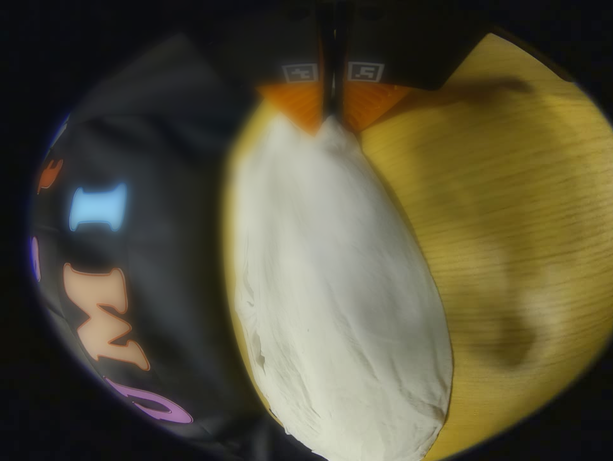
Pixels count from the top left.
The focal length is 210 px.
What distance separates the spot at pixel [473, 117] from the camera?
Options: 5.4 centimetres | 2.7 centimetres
5.4 centimetres
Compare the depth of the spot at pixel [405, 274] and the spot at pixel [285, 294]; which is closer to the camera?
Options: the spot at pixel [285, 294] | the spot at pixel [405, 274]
the spot at pixel [405, 274]
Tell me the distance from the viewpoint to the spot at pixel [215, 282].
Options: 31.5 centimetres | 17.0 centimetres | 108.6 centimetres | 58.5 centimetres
58.5 centimetres
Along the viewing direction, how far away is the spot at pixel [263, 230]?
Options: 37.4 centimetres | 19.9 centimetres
19.9 centimetres
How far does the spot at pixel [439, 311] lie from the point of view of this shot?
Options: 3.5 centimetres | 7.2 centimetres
7.2 centimetres
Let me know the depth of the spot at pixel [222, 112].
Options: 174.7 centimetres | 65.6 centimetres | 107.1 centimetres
65.6 centimetres
